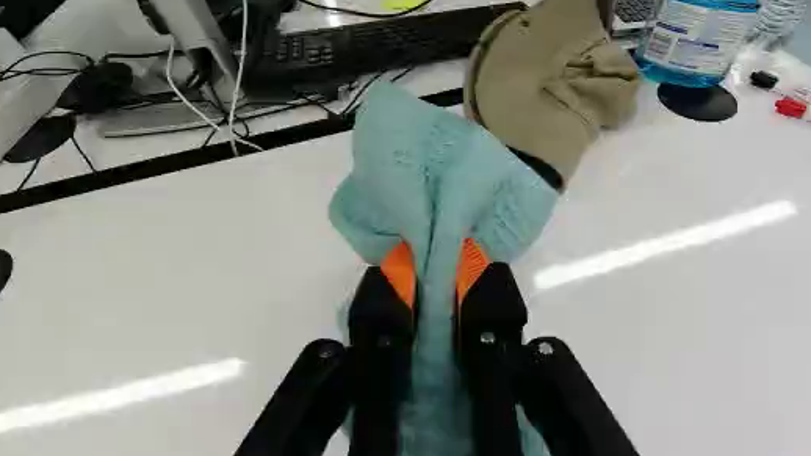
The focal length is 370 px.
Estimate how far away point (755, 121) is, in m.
0.431
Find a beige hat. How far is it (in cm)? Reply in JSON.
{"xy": [551, 82], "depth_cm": 44.1}
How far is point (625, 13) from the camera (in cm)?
55.4
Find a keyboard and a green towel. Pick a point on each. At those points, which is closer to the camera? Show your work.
Keyboard: pixel (318, 57), depth ≈ 49.8 cm
Green towel: pixel (434, 182), depth ≈ 15.8 cm
Comparison: 15.8 < 49.8
Closer: green towel
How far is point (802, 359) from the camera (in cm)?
27.0
